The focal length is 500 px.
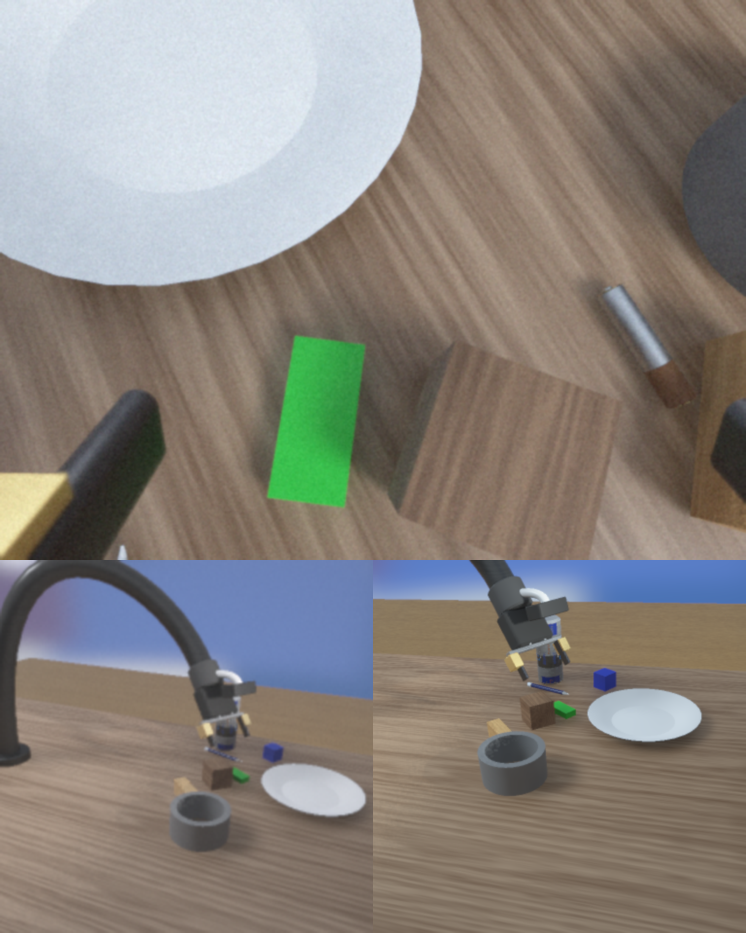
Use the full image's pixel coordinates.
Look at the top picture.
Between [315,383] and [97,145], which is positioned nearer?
[315,383]

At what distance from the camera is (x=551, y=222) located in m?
0.19

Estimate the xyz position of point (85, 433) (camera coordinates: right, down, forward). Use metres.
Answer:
(-0.095, 0.051, 0.166)

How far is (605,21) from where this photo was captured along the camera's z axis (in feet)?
0.74

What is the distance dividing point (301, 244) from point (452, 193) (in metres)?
0.06

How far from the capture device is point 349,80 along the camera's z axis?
199mm

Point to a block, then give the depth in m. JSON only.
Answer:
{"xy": [317, 422], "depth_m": 0.158}

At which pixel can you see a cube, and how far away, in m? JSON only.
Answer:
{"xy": [506, 458], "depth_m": 0.125}

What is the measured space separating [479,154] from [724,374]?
0.12 meters

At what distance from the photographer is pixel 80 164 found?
190 millimetres

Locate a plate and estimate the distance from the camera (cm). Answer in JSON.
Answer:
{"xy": [193, 128], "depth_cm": 19.7}

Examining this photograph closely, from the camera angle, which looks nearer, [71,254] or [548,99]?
[71,254]

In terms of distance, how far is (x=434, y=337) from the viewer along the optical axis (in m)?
0.18

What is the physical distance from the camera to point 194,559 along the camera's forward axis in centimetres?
15.6

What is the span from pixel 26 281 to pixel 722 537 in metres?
0.25

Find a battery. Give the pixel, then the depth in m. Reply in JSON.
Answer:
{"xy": [646, 346], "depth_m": 0.171}

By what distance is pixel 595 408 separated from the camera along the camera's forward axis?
0.13 meters

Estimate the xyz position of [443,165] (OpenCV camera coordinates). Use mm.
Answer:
(28, -46, 200)

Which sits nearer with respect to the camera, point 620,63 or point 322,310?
point 322,310

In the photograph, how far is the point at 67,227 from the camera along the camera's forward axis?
172 mm

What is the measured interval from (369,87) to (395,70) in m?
0.01
